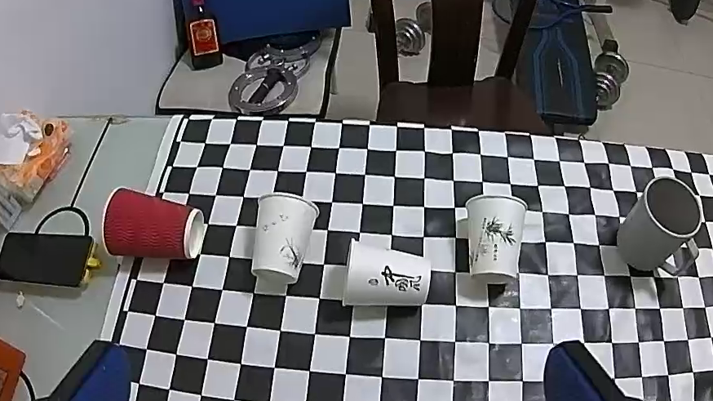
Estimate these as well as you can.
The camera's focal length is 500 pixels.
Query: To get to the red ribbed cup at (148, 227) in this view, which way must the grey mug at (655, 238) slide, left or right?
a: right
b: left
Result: b
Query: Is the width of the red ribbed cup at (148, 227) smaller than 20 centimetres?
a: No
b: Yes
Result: b
